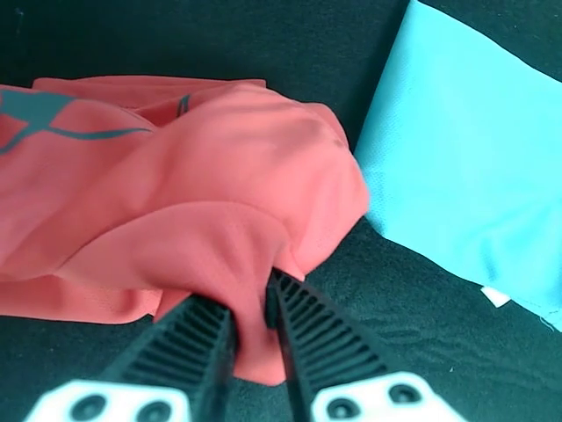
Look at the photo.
(1) What's the depth to the surface at (206, 343)? Use mm. Roughly is fine. Answer in a sentence.
Solution: It's roughly 94 mm from the lens.
(2) What's the depth to the surface at (539, 380)? Use mm. Roughly is fine. Answer in a sentence.
Solution: It's roughly 254 mm from the lens.
(3) What's the depth to the surface at (357, 360)? Use mm. Roughly is fine. Answer in a sentence.
Solution: It's roughly 87 mm from the lens.
(4) What's the depth to the surface at (449, 339)? Use mm. Roughly is fine. Answer in a sentence.
Solution: It's roughly 243 mm from the lens.
(5) What's the depth to the surface at (494, 245)? Use mm. Roughly is fine. Answer in a sentence.
Solution: It's roughly 221 mm from the lens.
(6) What's the depth to the surface at (432, 258)? Use mm. Roughly is fine. Answer in a sentence.
Solution: It's roughly 205 mm from the lens.
(7) Measure the straight-line distance from the surface at (206, 343) to the surface at (494, 245). Use mm. Roughly is fine. Tell me briefly.
Solution: Looks like 188 mm.
(8) Estimate how far the surface at (490, 90) lies from the surface at (357, 360) in the physical scene. Use mm. Roughly is fine. Answer in a sentence.
Solution: I get 211 mm.
